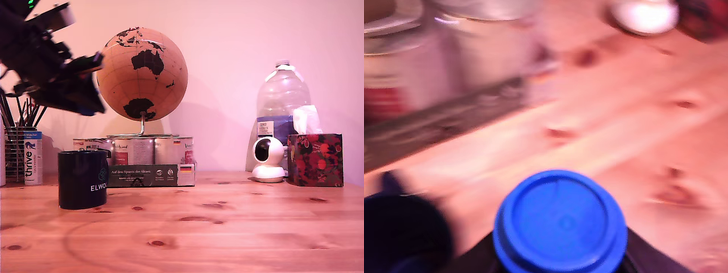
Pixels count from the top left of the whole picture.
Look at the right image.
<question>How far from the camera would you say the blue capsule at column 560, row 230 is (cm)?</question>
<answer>8.3 centimeters.</answer>
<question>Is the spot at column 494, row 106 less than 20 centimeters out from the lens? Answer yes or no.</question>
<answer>No.</answer>
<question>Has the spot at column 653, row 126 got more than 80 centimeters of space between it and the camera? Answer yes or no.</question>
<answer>No.</answer>
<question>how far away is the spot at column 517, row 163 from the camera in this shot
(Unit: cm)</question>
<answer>34.3 centimeters.</answer>
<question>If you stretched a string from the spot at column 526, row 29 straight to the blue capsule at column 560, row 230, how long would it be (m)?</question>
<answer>0.272 meters.</answer>
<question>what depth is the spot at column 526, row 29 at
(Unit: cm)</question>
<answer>32.4 centimeters.</answer>
